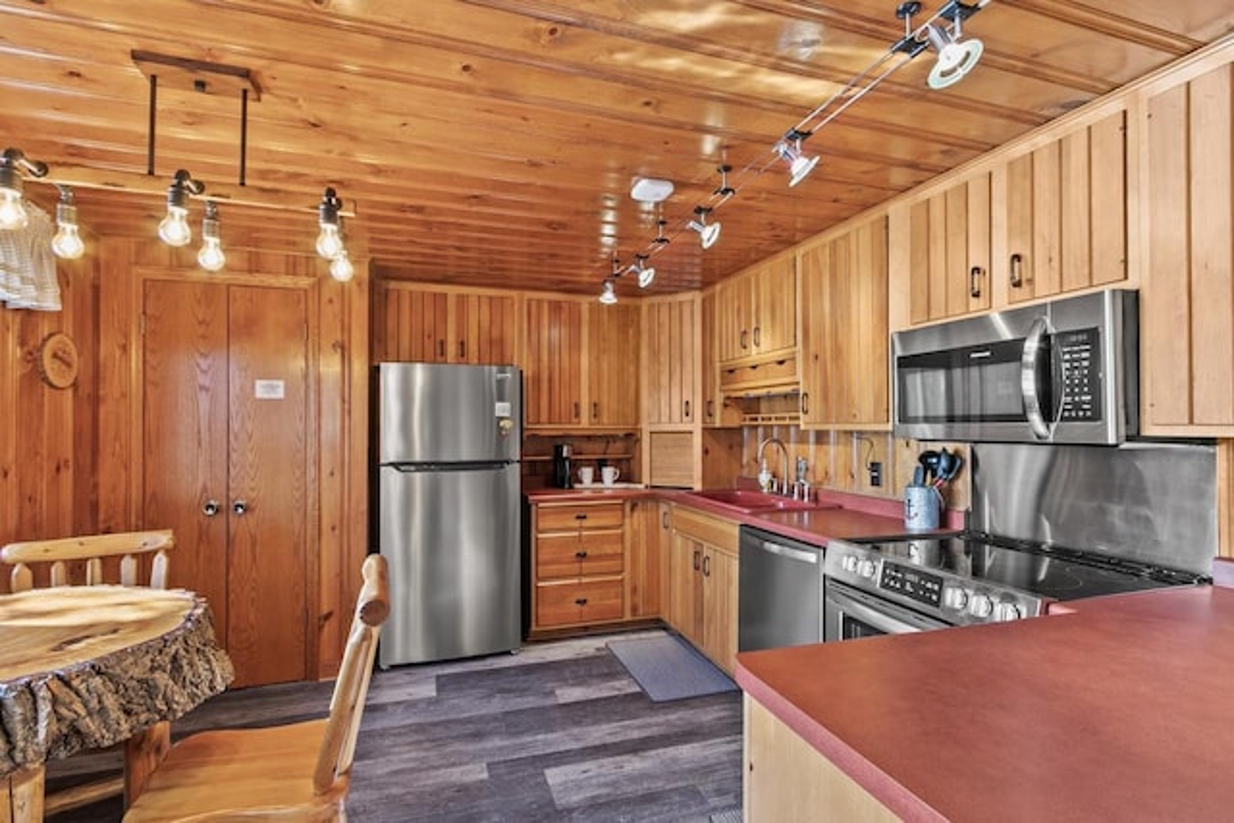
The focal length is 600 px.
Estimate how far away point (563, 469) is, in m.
4.391
